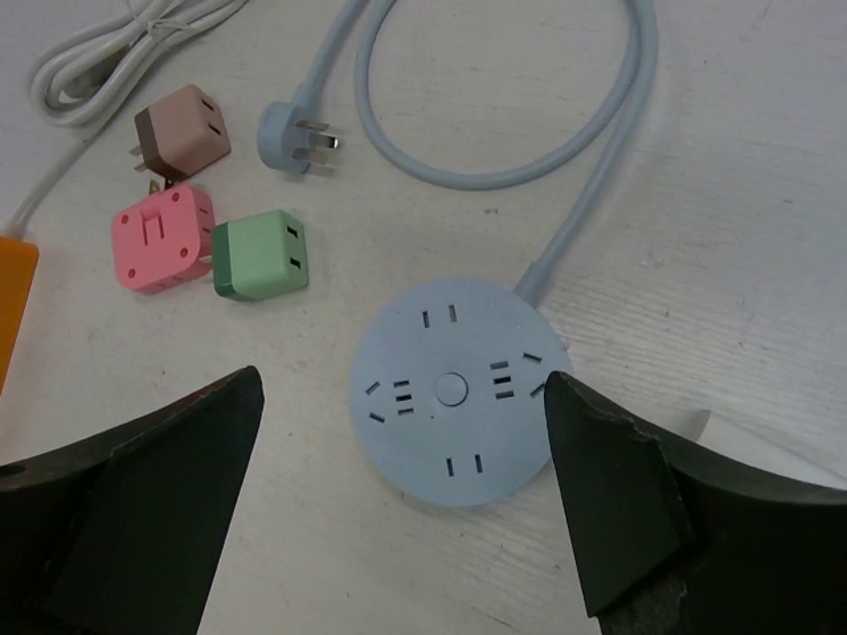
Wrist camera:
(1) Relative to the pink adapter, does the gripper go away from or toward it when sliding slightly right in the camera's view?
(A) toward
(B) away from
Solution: B
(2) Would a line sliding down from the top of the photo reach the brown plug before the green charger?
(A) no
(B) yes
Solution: B
